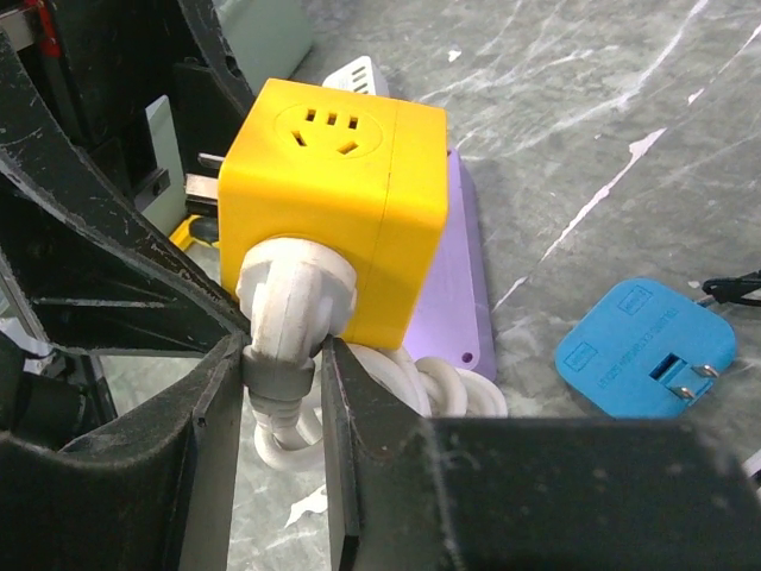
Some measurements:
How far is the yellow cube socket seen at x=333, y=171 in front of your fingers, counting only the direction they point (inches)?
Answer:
Looks like 1.0 inches.
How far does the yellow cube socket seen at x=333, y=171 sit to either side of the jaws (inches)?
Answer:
0.5 inches to the right, roughly.
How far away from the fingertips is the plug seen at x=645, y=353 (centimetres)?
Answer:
I'd put it at 18.7 centimetres.
